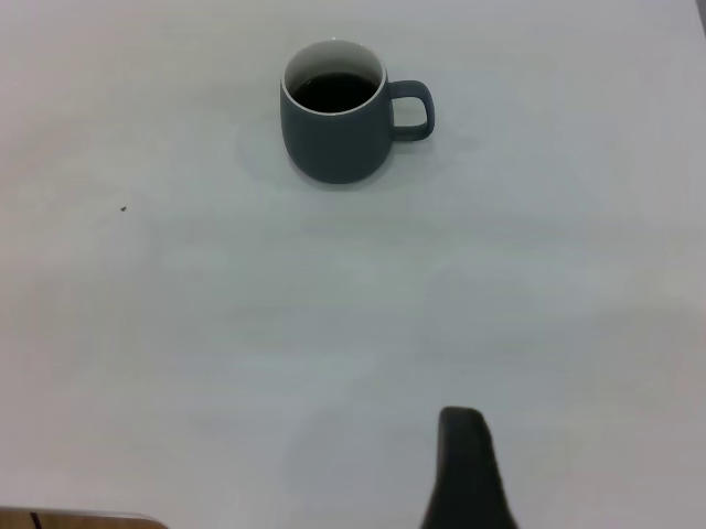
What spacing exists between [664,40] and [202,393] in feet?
1.81

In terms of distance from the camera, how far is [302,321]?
0.52m

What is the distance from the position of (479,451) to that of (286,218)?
0.47m

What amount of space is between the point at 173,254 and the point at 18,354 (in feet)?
0.45

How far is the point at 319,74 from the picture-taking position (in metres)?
0.56

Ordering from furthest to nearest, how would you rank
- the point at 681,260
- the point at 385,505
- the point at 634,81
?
the point at 634,81 > the point at 681,260 > the point at 385,505

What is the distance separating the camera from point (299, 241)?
0.56 m

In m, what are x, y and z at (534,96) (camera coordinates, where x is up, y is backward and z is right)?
(0.162, -0.629, 0.174)

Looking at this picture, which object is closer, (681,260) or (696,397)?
(696,397)

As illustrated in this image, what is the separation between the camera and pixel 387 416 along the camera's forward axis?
0.48 m

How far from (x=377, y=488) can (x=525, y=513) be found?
0.10 metres

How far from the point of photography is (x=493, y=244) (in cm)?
55.1

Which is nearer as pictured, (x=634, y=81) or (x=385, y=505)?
(x=385, y=505)

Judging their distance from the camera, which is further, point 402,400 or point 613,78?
point 613,78

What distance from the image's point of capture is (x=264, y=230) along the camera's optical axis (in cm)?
56.1

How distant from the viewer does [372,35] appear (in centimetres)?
67.0

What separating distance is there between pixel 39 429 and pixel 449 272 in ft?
1.07

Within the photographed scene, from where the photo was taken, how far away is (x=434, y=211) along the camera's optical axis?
568mm

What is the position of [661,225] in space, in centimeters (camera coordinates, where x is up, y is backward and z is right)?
(3.7, -55.9, 25.9)

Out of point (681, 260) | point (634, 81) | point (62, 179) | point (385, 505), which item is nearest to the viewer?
point (385, 505)

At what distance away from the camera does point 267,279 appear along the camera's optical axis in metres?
0.54

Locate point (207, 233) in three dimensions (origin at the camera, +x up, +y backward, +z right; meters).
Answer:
(0.031, -0.560, -0.116)

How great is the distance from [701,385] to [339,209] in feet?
1.00
